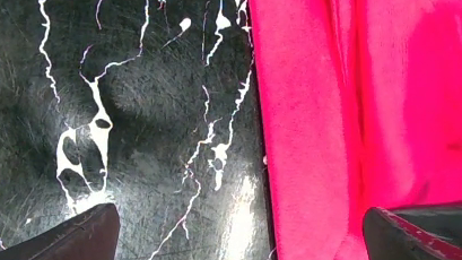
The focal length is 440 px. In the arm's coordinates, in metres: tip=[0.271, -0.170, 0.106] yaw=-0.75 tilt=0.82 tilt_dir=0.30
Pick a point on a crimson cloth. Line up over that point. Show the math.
Crimson cloth: pixel (419, 83)
Where the gripper would land: (156, 170)
Gap right in the picture ≈ 0.171 m
Gap up in the picture ≈ 0.047 m
Picture right, in the arm's axes = (cos(yaw), sin(yaw)) = (cos(-0.75), sin(-0.75)) = (0.732, -0.682)
Picture up, in the arm's axes = (-sin(yaw), cos(yaw)) = (0.682, 0.732)
Move = gap right × picture right + gap up × picture up = 0.171 × (0.732, -0.682) + 0.047 × (0.682, 0.732) = (0.157, -0.082) m
New position = tip + move = (0.271, -0.170) + (0.157, -0.082) = (0.428, -0.252) m
Length of the move = √(0.157² + (-0.082)²) = 0.177 m
Lined up to begin with (within 0.02 m)? 0.177 ≥ 0.02, so no
